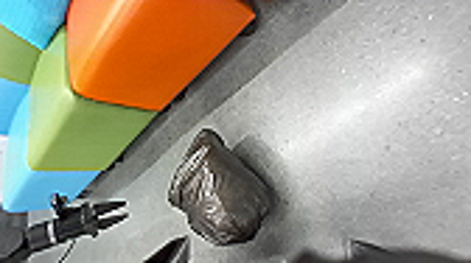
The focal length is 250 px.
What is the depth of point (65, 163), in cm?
119.6
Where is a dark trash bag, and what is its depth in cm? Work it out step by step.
Pixel: (217, 194)
Opposite edges: (185, 161), (253, 233)
Span in the image = sqrt((253 - 185)^2 + (233 - 161)^2) = 99 px
Actual span: about 27.3 cm
Depth = focal length * actual span / span in the image = 250 * 27.3 / 99 = 68.9 cm
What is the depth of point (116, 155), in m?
1.302
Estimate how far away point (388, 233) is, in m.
0.593
